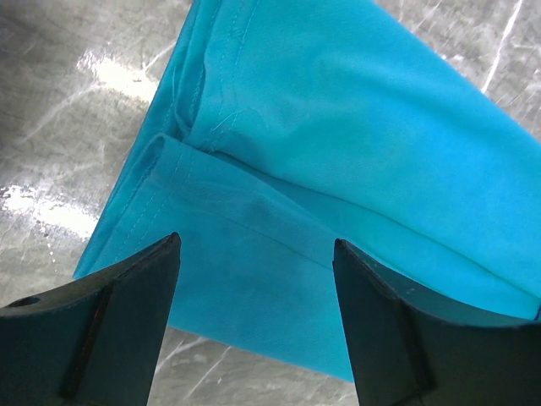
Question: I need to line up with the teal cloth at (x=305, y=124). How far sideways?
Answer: right by 2.6 cm

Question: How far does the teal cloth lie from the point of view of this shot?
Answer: approximately 19.5 cm

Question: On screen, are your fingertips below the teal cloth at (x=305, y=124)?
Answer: yes

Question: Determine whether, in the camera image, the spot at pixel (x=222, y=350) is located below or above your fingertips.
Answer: below

